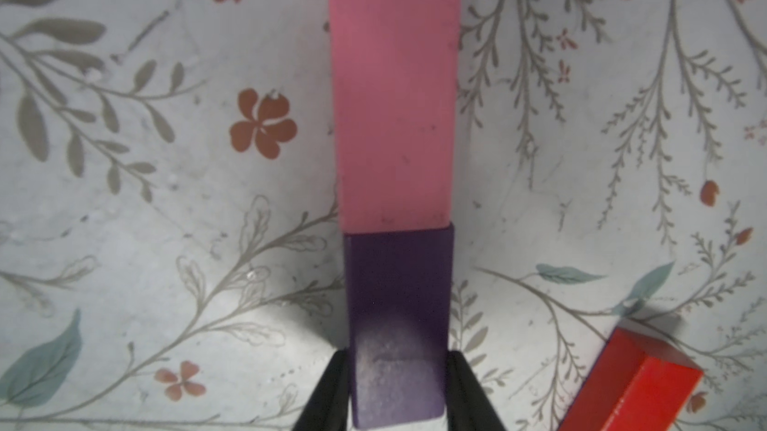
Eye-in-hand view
The distance between the lens and the pink block near <384, 137> is 7.0 centimeters.
From the image, the width of the purple block near <397, 263> is estimated at 2.7 centimeters.
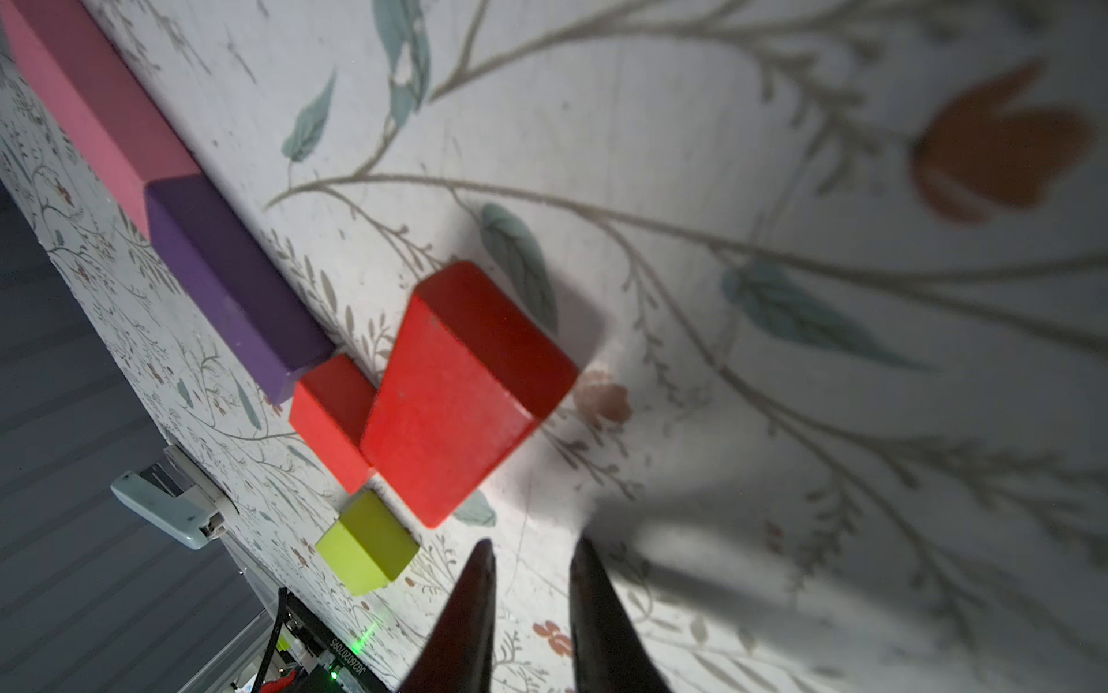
The distance between the lens and the pink block near <101, 121> is 10.1 centimeters.
From the image, the width of the red block near <479, 376> is estimated at 2.7 centimeters.
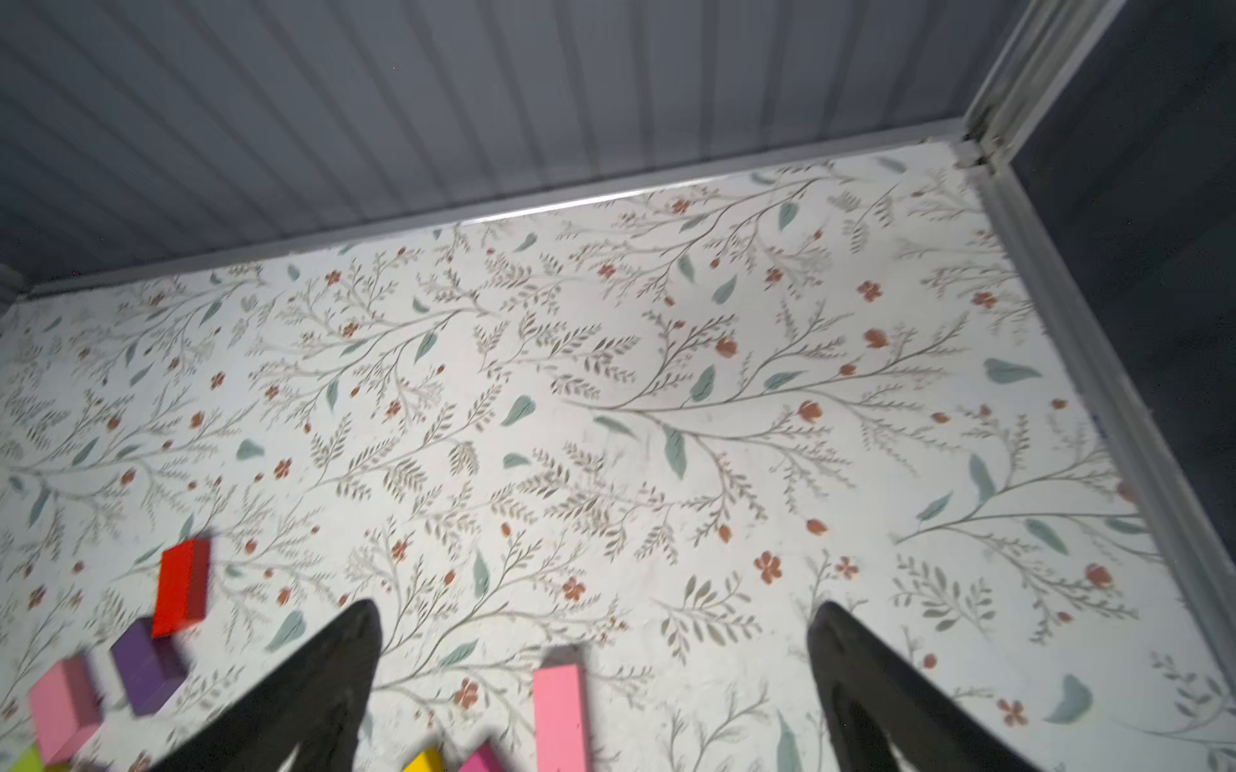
The distance between the lens and the purple block near <148, 661> is 31.6 centimeters.
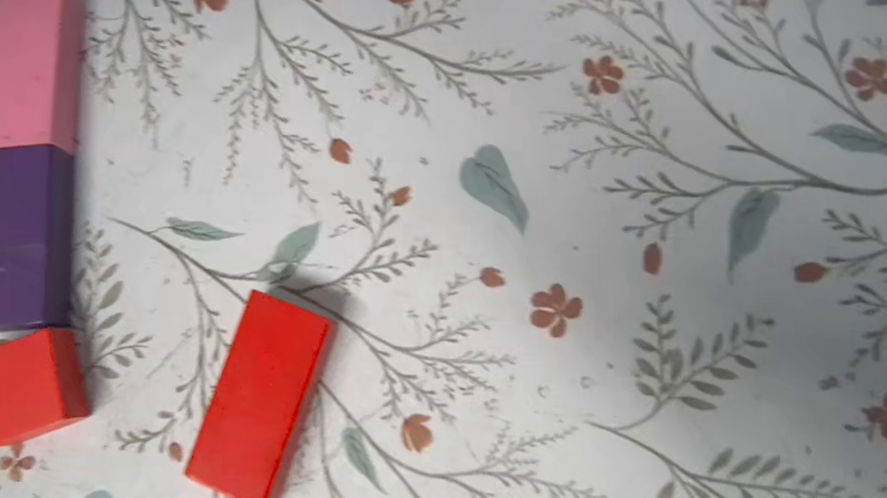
The distance between the lens and the purple block near <26, 177> is 22.5 centimeters.
